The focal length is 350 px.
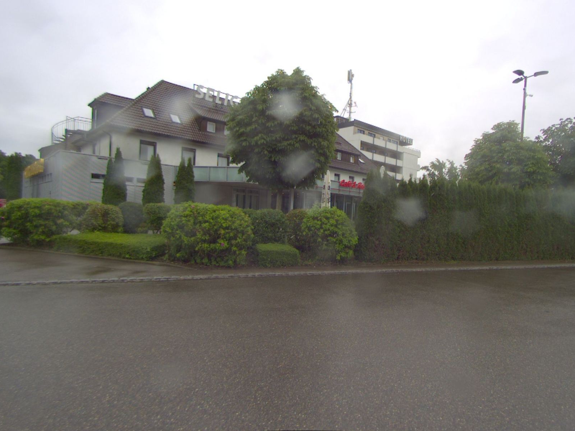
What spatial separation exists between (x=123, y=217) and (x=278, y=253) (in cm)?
734

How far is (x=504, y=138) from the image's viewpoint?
18160 millimetres

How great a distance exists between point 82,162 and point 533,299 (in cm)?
2311

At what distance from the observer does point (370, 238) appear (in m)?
11.5

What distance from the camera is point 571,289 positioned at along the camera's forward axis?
49.9 ft

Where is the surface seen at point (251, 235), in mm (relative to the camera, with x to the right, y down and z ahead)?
(-1199, 659, 11979)

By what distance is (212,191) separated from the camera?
993 inches

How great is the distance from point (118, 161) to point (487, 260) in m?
17.6

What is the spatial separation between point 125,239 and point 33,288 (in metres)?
3.39

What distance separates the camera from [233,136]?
15.4 metres

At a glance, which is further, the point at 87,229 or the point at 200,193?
the point at 200,193

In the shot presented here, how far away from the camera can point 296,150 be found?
14.3 meters

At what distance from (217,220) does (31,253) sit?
205 inches

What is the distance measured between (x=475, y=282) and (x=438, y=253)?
208 centimetres

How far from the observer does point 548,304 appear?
14447mm

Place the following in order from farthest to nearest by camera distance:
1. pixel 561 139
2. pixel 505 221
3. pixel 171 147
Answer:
pixel 171 147 → pixel 561 139 → pixel 505 221

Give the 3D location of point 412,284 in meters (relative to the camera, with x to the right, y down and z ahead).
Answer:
(4.38, 2.33, 12.14)

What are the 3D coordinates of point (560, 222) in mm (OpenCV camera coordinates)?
(12015, 309, 14997)

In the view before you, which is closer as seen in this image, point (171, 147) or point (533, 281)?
point (533, 281)

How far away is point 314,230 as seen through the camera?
10.8 metres

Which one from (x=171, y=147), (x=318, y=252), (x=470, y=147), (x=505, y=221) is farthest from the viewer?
(x=171, y=147)

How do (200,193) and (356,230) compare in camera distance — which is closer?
(356,230)

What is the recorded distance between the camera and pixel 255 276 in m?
10.0
